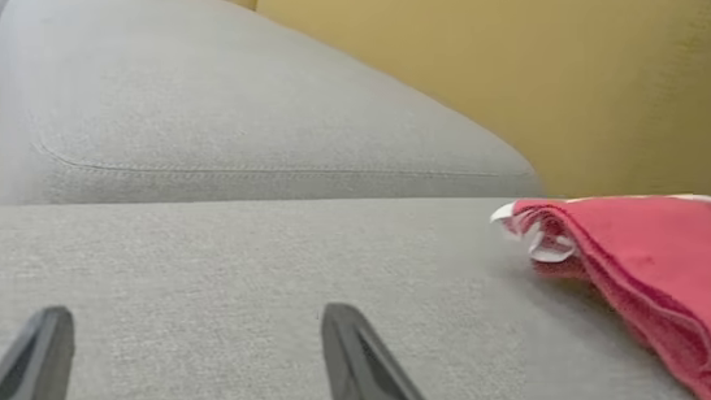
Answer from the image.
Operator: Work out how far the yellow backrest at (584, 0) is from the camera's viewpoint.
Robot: about 31.3 inches
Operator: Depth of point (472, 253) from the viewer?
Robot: about 14.3 inches
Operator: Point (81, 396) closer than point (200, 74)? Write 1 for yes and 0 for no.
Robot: 1
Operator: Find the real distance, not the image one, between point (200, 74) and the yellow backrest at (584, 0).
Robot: about 16.8 inches
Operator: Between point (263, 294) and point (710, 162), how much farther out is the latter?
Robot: about 19.7 inches
